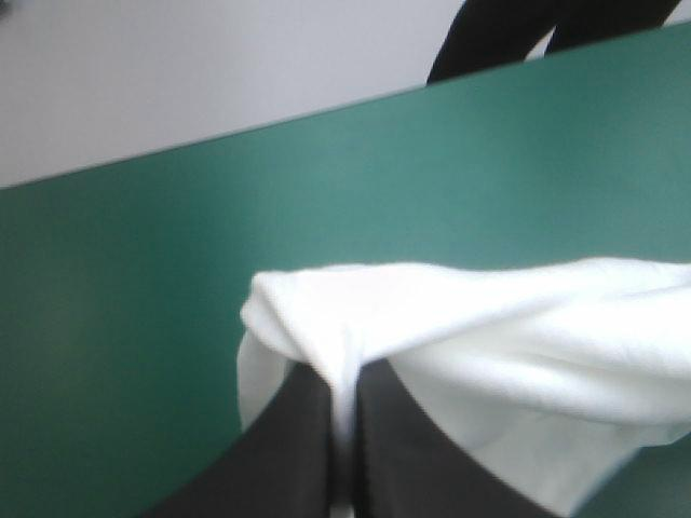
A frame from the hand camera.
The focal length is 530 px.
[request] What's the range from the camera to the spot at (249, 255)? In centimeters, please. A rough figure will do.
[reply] about 51 centimetres
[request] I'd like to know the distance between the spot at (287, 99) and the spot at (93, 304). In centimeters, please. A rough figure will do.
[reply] about 128 centimetres
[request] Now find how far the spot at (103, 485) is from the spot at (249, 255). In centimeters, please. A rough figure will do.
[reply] about 22 centimetres
